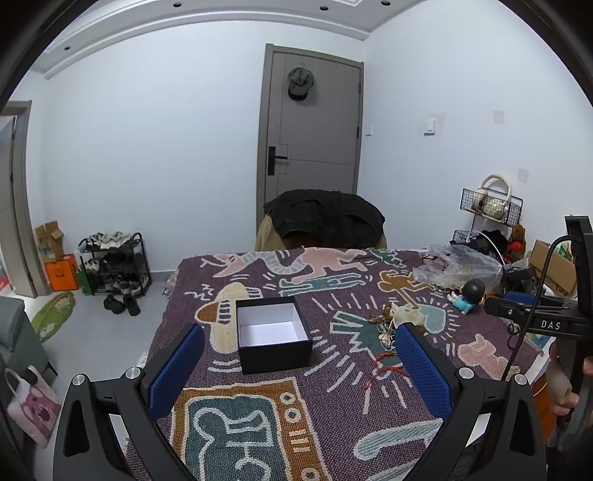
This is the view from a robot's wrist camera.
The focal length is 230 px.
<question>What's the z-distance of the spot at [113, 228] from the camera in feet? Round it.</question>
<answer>5 ft</answer>
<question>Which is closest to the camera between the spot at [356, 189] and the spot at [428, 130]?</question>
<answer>the spot at [428, 130]</answer>
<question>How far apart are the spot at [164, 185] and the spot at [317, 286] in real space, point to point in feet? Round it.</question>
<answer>5 ft</answer>
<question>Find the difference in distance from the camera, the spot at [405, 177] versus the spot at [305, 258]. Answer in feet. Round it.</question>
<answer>2 ft</answer>
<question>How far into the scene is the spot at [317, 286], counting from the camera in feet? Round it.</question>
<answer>2 ft</answer>
